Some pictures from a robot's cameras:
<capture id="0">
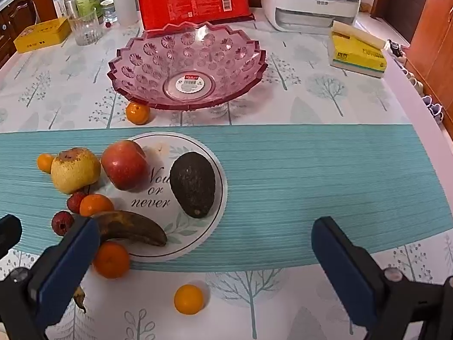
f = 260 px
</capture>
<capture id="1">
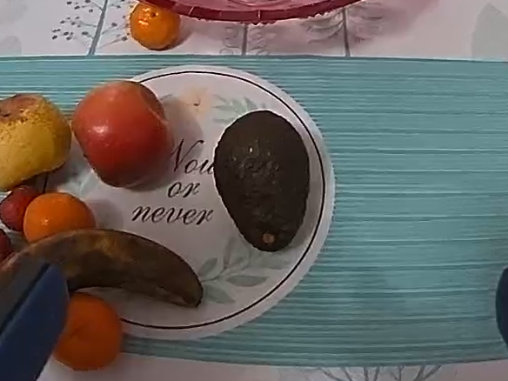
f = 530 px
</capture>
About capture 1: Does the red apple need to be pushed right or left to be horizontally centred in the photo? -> right
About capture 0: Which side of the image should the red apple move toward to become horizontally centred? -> right
